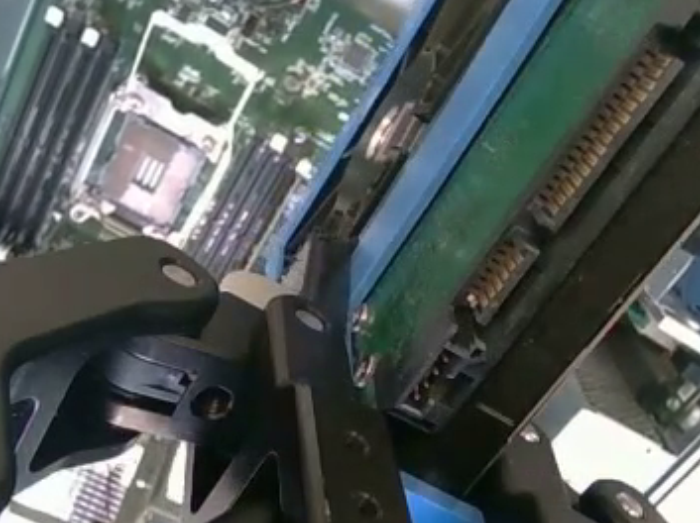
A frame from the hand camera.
**Question:** Kindly provide the distance between the disk near 558,159 and the surface at 435,72.
**Answer:** Approximately 2.6in

**Question:** How much distance separates the camera from the surface at 435,72?
**Answer:** Approximately 6.4in

**Question:** Tell me if the disk near 558,159 is beyond 7.7in from the camera. (Y/N)
**Answer:** N

**Question:** Say the depth of the surface at 248,355.
**Answer:** Approximately 4.3in

**Question:** am i right that the surface at 449,296 is further from camera than the surface at 60,375
(Y/N)
**Answer:** Y

